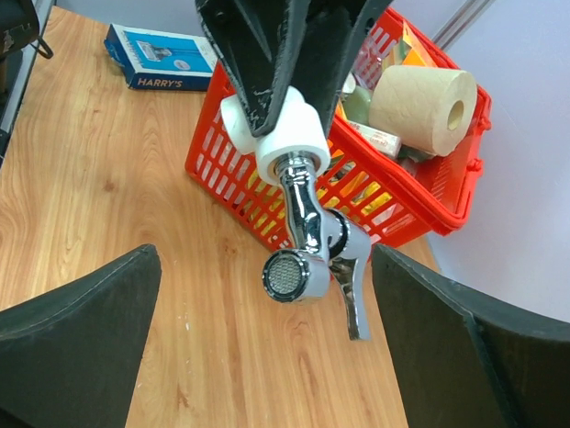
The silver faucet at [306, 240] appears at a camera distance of 17.4 centimetres.
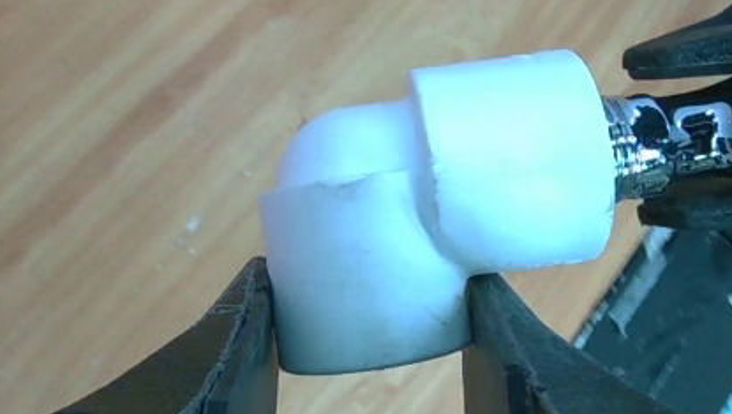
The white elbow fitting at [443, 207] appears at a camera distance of 11.9 centimetres.
